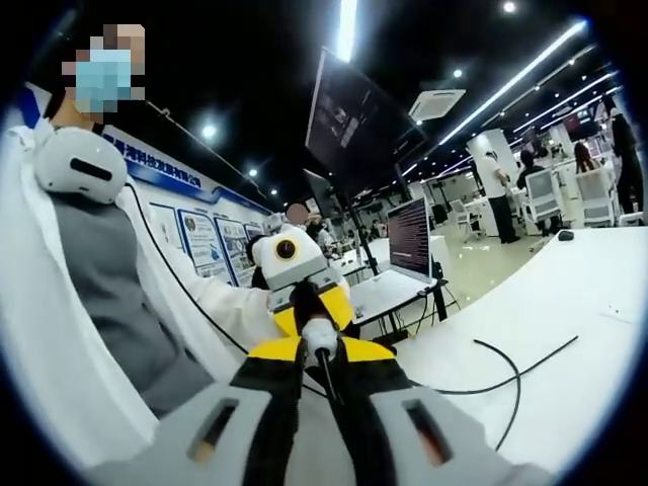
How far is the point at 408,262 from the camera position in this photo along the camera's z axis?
0.67m

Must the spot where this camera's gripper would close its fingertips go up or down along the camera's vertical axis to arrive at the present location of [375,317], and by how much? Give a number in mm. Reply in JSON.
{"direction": "down", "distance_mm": 129}

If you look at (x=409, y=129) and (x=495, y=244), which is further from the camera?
(x=495, y=244)

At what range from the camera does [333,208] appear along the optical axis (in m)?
1.58

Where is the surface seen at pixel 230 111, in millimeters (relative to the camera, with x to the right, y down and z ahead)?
(-1153, -1617, 2062)

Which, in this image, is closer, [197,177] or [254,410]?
[254,410]

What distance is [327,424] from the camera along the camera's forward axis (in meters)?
0.26

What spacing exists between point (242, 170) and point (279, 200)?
139.3cm

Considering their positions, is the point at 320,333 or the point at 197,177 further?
the point at 197,177

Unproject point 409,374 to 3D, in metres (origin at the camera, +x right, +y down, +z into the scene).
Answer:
(0.202, 0.310, 0.407)

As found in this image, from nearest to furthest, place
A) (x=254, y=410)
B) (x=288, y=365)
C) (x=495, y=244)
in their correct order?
(x=254, y=410) → (x=288, y=365) → (x=495, y=244)

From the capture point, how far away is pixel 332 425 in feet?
0.87

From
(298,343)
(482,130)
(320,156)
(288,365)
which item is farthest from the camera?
(482,130)

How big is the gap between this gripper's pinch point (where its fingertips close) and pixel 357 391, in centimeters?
6.6

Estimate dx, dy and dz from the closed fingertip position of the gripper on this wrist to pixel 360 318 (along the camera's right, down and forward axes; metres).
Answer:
(0.092, 0.135, 0.406)

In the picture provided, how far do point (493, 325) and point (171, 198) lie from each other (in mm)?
2542

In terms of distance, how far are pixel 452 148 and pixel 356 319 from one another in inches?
241.47

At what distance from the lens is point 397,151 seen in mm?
491

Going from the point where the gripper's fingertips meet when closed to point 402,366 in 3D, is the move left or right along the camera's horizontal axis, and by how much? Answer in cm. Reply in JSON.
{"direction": "right", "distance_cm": 19.3}

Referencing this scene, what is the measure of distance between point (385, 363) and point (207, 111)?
281.7 centimetres

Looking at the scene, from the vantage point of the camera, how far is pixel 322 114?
616 millimetres

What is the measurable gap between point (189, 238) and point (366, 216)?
367.8 cm

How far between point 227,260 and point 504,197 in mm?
4024

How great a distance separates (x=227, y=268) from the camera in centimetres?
230.9

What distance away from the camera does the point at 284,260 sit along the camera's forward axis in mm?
251

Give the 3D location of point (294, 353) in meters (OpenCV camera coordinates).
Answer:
(-0.014, 0.050, 0.087)

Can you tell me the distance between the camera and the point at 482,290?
1.82m
